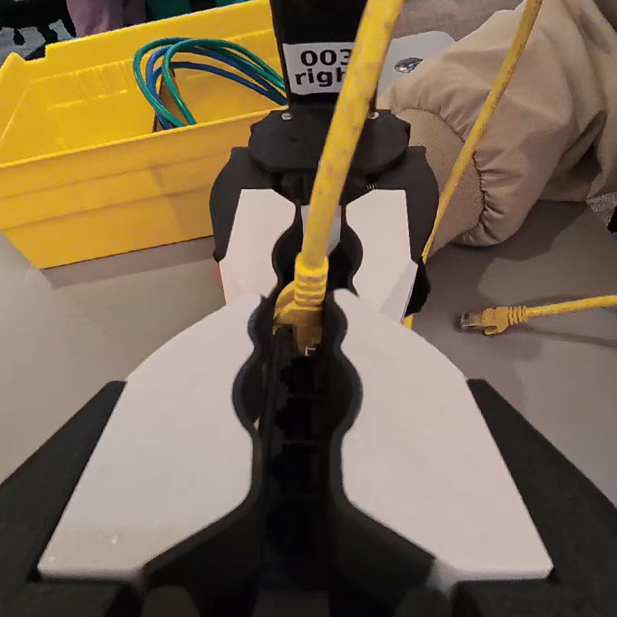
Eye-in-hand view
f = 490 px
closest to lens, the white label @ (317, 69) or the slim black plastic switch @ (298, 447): the slim black plastic switch
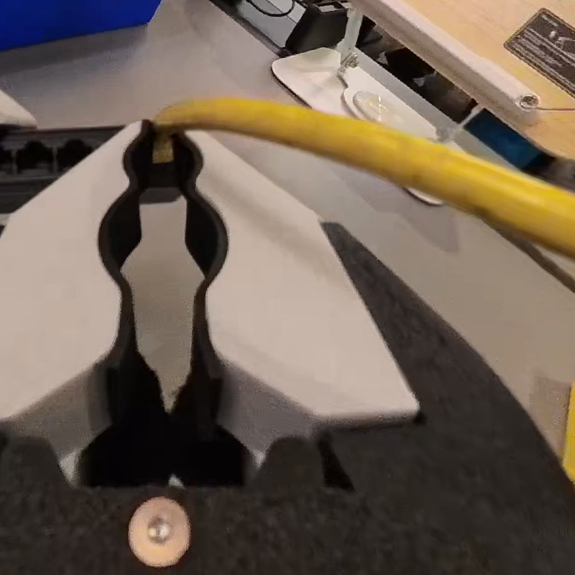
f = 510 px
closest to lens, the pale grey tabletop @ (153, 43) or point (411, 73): the pale grey tabletop @ (153, 43)
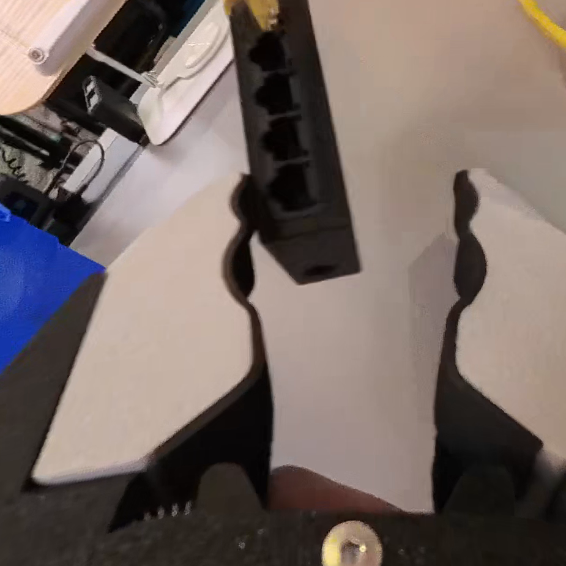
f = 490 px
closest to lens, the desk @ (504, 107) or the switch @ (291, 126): the switch
